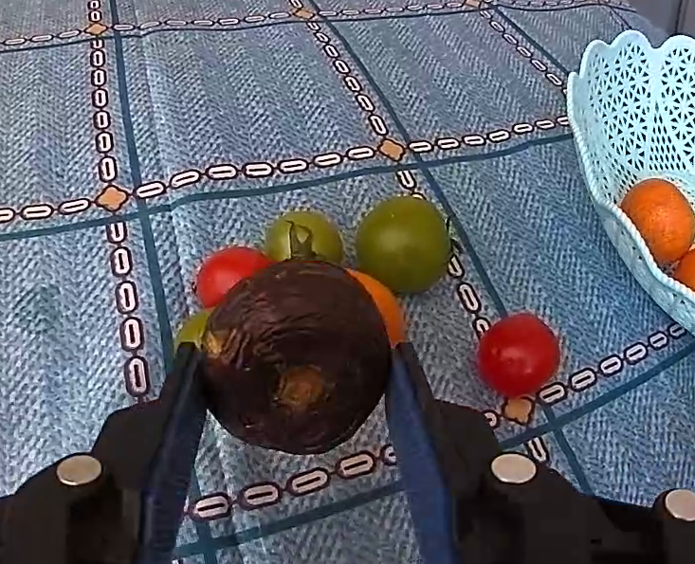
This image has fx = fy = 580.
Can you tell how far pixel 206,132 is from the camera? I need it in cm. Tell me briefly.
Approximately 24.4 cm.
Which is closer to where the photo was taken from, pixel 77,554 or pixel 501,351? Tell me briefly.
That's pixel 77,554.
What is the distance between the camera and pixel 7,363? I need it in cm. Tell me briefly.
It's about 17.0 cm away.
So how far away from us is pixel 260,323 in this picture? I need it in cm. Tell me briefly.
Somewhere near 10.7 cm.
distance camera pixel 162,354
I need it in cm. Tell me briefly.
18.5 cm from the camera.
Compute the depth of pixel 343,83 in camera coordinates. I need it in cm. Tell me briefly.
I'd say 28.5 cm.
